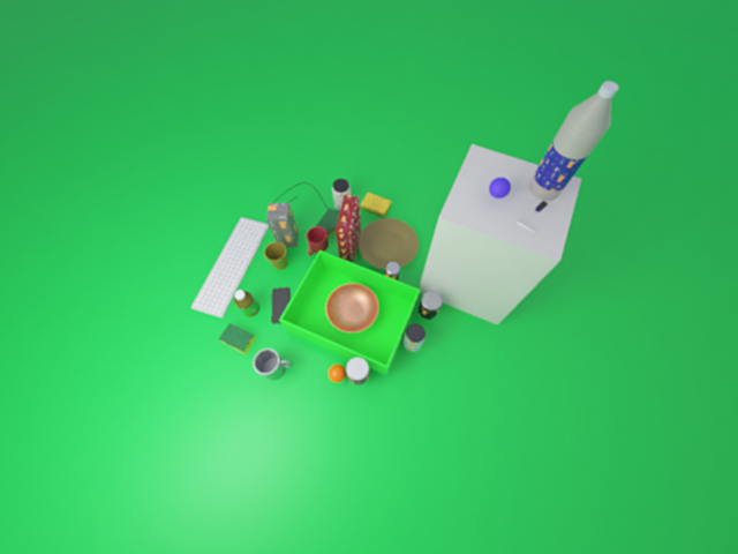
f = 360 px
the cup at <277, 253> to the ball at <499, 187> depth separation:
0.50 m.
the phone at <279, 302> camera distance:
1.39 m.
the bottle at <247, 304> z-depth:
1.29 m.
the spot at <578, 151> range from camera:
0.83 m.
distance from the cup at <277, 253> to the phone at <279, 302>:
0.21 m.
the spot at <546, 291> z distance from camera:
1.41 m.
the spot at <329, 236> depth from viewpoint:
1.52 m.
the spot at <115, 232> z distance from camera:
1.55 m.
